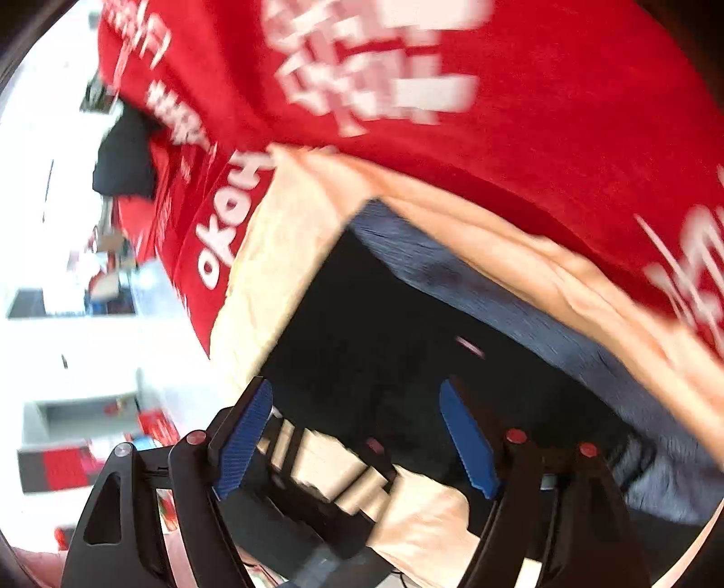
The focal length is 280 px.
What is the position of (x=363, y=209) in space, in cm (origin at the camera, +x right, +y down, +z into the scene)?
(0.7, -9.3, 25.8)

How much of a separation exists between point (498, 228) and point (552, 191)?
6.7 centimetres

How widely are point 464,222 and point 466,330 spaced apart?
103 mm

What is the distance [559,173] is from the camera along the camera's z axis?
0.149m

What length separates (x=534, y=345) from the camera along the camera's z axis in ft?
0.660

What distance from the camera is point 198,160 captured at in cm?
57.6

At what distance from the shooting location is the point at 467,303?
223 millimetres

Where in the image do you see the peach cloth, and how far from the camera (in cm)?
[280, 271], 35.9 cm

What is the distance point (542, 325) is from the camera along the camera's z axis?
0.647 ft

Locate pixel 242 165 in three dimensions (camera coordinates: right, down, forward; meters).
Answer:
(-0.213, -0.265, 0.445)

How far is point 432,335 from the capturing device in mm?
227

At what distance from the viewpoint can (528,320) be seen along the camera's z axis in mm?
202

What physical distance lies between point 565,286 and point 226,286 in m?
0.477

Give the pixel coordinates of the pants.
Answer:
(384,353)

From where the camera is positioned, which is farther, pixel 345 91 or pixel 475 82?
pixel 345 91

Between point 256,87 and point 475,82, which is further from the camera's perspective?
point 256,87

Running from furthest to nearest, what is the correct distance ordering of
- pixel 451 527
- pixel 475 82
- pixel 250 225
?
pixel 250 225 > pixel 451 527 > pixel 475 82

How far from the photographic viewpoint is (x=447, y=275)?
23.0 centimetres

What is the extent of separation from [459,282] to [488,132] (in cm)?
12.8
